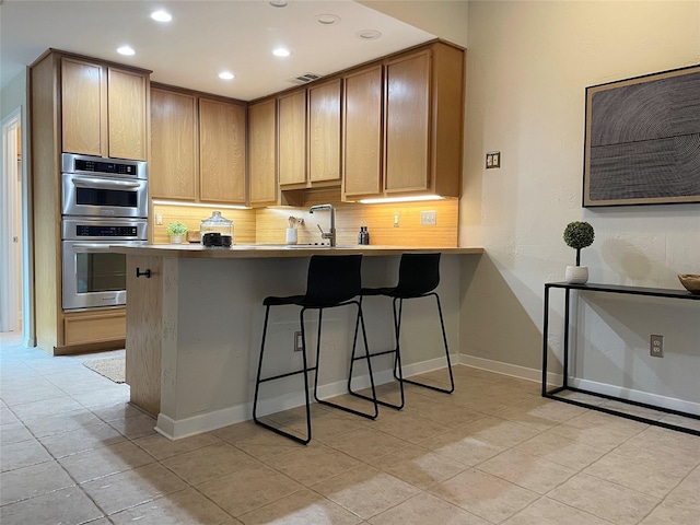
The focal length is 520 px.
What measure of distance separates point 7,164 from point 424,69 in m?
4.31

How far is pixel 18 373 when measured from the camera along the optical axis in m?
3.72

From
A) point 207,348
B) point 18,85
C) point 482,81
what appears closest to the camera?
point 207,348

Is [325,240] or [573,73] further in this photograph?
[325,240]

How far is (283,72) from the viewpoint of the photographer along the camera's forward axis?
465 centimetres

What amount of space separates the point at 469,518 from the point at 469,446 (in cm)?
67

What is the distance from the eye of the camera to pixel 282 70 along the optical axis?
4.58m

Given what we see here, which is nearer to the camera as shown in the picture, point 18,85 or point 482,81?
point 482,81

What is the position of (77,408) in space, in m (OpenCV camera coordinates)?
(-1.57, 0.84, 2.99)

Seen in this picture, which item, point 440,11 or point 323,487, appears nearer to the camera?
point 323,487

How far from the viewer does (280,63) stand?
4.41 meters

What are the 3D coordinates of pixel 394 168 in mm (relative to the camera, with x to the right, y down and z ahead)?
(357, -754, 4176)

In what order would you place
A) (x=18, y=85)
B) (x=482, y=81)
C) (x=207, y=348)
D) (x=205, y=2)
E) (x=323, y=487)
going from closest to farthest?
1. (x=323, y=487)
2. (x=207, y=348)
3. (x=205, y=2)
4. (x=482, y=81)
5. (x=18, y=85)

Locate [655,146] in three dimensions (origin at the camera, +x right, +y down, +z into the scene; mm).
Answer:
(1782, -679, 3020)

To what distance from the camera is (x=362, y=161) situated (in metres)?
4.43

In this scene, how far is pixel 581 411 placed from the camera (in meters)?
3.06

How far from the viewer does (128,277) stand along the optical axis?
3.08 metres

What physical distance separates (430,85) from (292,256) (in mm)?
1972

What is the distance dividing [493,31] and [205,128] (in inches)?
119

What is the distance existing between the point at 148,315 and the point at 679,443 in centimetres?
285

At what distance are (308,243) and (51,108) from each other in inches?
104

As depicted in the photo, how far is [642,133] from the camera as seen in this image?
307 cm

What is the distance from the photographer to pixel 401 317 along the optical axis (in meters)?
3.71
